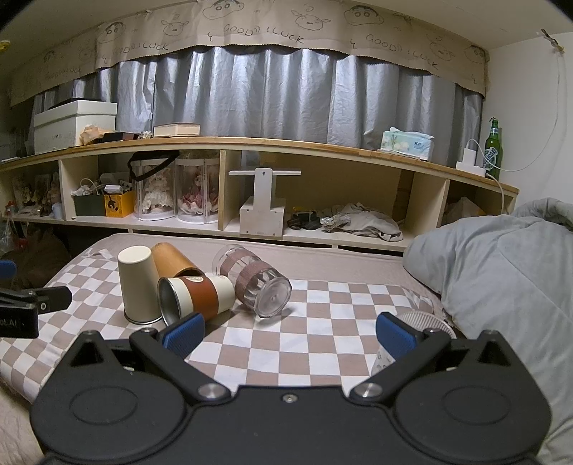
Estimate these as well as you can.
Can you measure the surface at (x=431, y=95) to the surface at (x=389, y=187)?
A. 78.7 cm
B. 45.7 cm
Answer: B
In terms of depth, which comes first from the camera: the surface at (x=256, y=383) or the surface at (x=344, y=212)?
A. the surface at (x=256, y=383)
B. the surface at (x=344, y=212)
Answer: A
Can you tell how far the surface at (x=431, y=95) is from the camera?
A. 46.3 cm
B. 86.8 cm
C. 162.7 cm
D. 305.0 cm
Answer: B
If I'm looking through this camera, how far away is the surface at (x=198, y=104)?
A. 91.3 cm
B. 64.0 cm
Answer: A
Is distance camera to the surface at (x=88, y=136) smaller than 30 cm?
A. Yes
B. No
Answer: B
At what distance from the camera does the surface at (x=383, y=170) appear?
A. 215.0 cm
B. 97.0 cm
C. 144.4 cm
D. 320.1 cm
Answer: B
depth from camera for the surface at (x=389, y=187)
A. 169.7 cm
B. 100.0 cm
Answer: B
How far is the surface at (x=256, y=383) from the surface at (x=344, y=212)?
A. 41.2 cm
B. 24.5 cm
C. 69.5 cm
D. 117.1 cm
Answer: C
